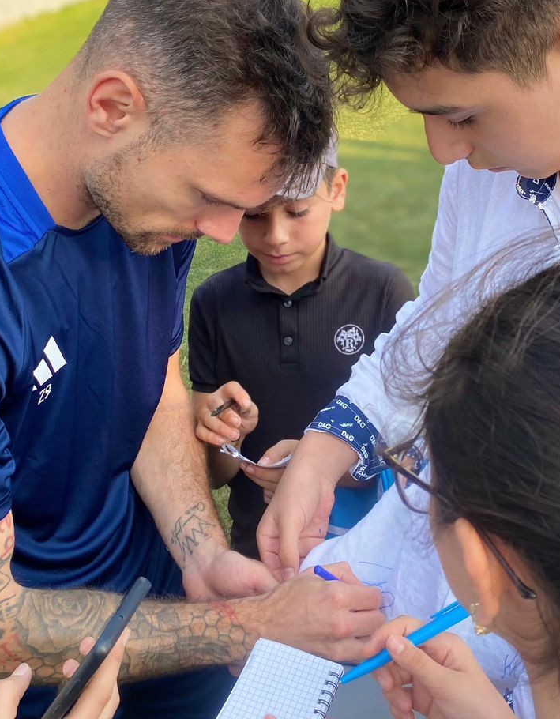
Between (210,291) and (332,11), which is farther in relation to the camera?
(210,291)

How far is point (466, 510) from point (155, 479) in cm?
108

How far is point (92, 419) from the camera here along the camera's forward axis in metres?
1.76

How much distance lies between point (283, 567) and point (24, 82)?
2.72 m

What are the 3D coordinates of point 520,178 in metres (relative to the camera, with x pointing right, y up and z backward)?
(0.42, 0.32, -1.62)

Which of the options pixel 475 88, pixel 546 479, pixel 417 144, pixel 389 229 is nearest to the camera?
pixel 546 479

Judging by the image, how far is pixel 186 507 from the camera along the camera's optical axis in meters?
2.03

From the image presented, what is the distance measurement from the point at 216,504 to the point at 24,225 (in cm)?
92

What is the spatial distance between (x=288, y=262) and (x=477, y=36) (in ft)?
3.15

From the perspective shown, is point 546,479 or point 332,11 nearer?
point 546,479

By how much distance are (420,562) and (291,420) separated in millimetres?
784

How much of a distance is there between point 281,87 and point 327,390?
3.22ft

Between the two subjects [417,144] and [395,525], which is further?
[417,144]

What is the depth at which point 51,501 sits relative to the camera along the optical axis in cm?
177

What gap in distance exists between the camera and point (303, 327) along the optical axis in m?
2.30

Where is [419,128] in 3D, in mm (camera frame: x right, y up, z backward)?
(1115, 1851, -7413)

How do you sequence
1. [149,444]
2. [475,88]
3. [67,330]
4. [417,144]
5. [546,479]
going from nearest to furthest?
[546,479], [475,88], [67,330], [149,444], [417,144]

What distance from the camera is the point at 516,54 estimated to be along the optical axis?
133 cm

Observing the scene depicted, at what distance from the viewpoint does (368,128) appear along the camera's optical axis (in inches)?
79.0

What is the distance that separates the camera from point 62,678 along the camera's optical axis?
167cm

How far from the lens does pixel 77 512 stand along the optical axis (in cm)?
182

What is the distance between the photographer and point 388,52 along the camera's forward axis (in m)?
1.38

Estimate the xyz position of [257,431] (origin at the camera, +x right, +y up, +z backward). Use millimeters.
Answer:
(-54, -174, -2374)
